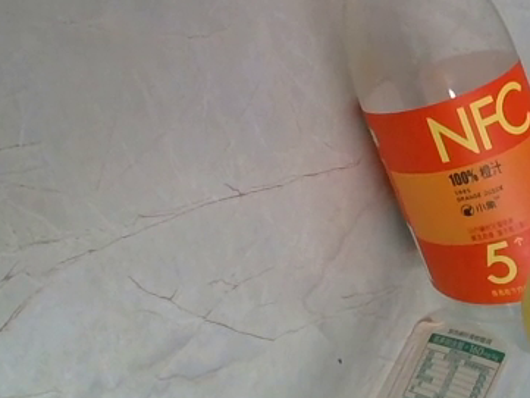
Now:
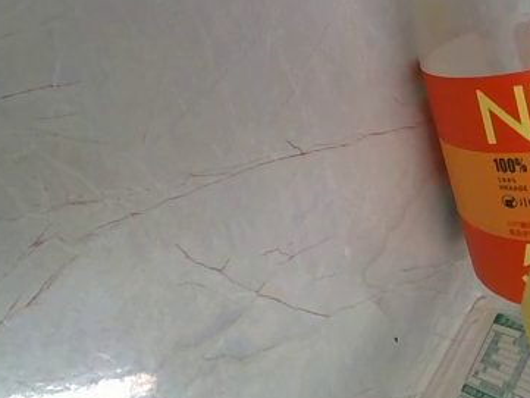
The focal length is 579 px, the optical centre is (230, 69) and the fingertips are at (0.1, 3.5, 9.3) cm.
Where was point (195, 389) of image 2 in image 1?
out of view
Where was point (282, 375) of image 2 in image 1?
[232, 394]
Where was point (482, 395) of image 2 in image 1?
out of view
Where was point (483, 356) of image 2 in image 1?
[419, 372]
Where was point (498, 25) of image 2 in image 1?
[423, 66]
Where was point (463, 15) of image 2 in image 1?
[390, 61]
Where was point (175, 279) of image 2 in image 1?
[129, 307]
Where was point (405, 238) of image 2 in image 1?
[343, 268]
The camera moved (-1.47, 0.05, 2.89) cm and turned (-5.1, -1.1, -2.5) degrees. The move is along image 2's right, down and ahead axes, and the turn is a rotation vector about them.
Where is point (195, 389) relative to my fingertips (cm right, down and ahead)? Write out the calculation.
Match in image 1: out of view, so can't triangulate
Depth ~ 14.2 cm
Right of the camera = (x - centre x) * depth / focal length = (195 - 230) * 14.2 / 579 = -0.9 cm
Down from the camera = (y - centre y) * depth / focal length = (389 - 69) * 14.2 / 579 = 7.8 cm
Offset = (right, down, depth) - fingertips = (-0.9, 7.8, 14.2) - (0.1, 3.5, 9.3) = (-1.0, 4.3, 4.9) cm
Between the fingers? no
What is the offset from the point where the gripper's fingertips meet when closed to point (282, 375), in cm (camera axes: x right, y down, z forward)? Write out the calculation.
Match in image 1: (232, 394)
Lens distortion: small
With the camera's turn undone = (232, 394) rotated by (5.1, 1.1, 2.5) degrees = (230, 329)
Parallax in x = 230 - 282 = -52 px
Pixels from centre = 230 - 230 = 0 px
Depth = (focal length * move right - pixels from centre * move ahead) / parallax = (579 * (-1.47) - 0 * 2.89) / (-52) = (-851.13 - 0) / (-52) = -851.13 / (-52) = 16.4 cm
Right of the camera = (x - centre x) * depth / focal length = (282 - 230) * 16.4 / 579 = 1.5 cm
Down from the camera = (y - centre y) * depth / focal length = (375 - 69) * 16.4 / 579 = 8.7 cm
Offset = (right, down, depth) - fingertips = (1.5, 8.7, 16.4) - (0.1, 3.5, 9.3) = (1.4, 5.2, 7.1) cm
Between the fingers? no
